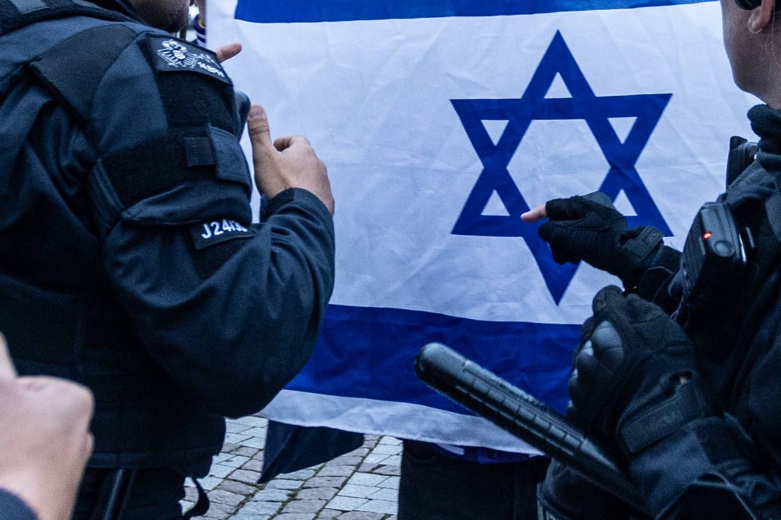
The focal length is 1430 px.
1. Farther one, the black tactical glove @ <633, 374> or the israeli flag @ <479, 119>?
The israeli flag
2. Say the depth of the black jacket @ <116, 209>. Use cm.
Approx. 150 cm
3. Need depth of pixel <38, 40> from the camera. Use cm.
Approx. 156 cm
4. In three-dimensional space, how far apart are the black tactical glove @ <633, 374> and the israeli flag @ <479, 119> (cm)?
Approx. 69 cm
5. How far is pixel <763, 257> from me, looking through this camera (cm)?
Approx. 143 cm
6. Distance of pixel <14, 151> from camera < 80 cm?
Nope
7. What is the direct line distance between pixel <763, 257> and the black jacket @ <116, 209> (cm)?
Approx. 66 cm
